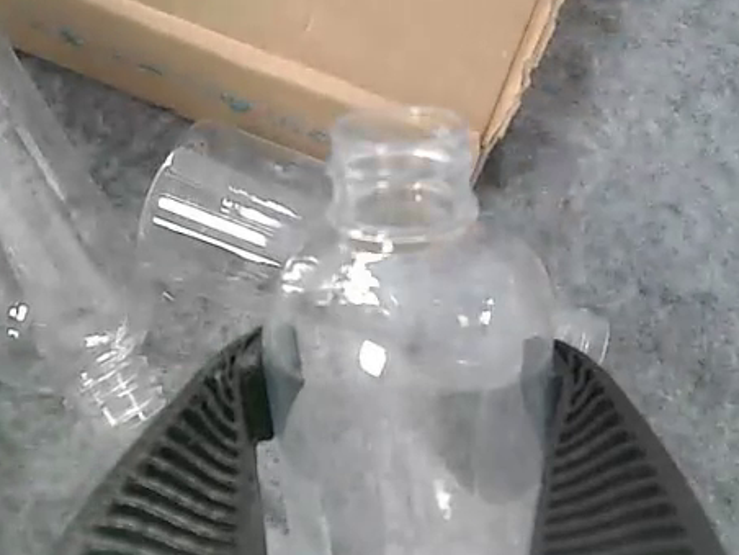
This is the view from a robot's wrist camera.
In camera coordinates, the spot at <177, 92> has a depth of 198 millimeters.
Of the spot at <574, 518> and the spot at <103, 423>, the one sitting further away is the spot at <103, 423>.
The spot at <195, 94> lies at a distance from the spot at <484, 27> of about 91 millimeters.
